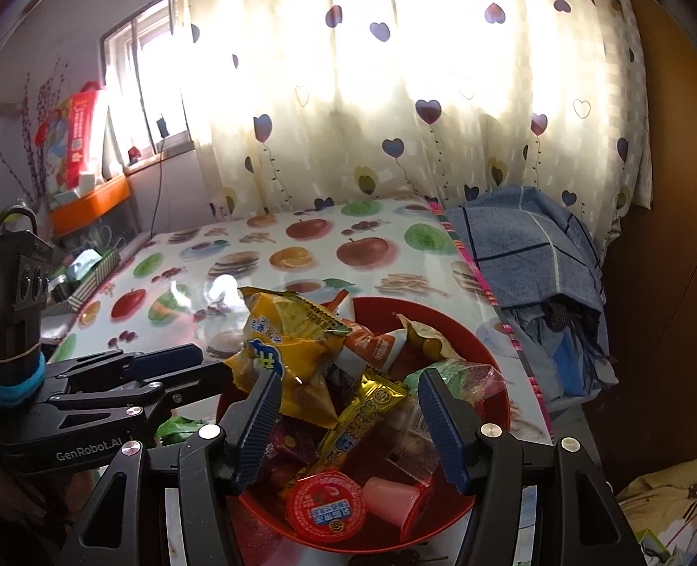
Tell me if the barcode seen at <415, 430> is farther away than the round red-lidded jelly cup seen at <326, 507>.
yes

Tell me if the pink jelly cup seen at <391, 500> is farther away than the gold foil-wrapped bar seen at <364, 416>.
no

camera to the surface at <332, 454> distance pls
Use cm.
15.9 centimetres

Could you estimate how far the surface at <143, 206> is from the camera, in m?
0.685 metres

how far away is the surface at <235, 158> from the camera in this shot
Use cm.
56.4 centimetres

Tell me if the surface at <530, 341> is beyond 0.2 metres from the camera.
yes

